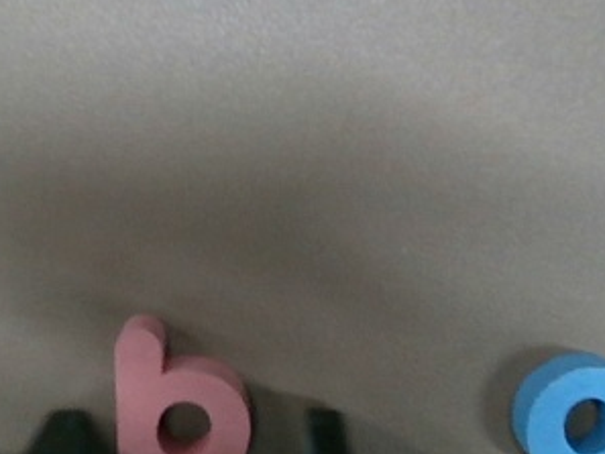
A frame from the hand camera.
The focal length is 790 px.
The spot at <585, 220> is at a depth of 15.4cm.
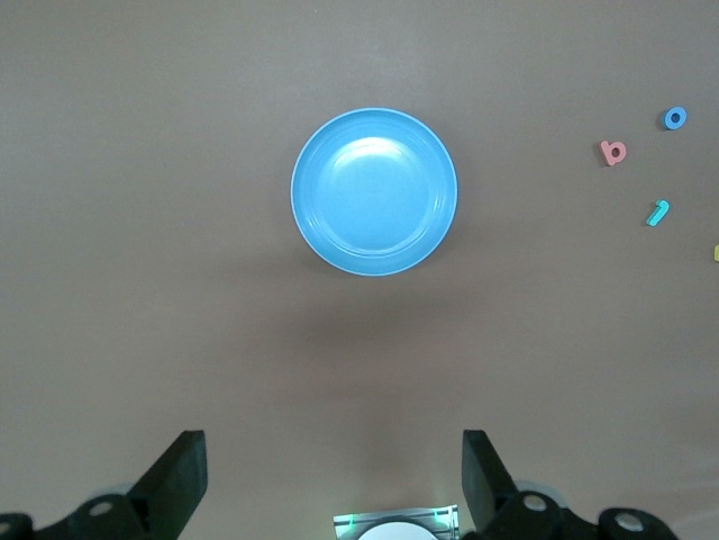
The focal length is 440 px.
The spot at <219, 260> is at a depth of 55.9cm.
